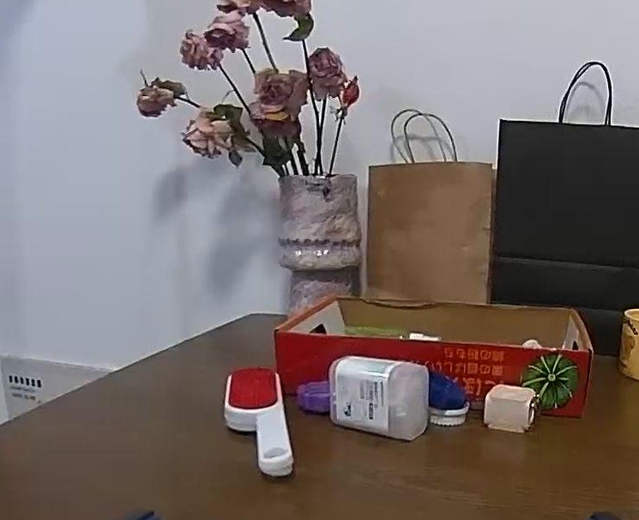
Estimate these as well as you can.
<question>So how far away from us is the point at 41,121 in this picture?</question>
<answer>The camera is 1353 millimetres from the point at 41,121.</answer>
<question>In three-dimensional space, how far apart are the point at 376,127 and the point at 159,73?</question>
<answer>Around 467 millimetres.</answer>
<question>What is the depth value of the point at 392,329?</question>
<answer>864 millimetres or so.</answer>
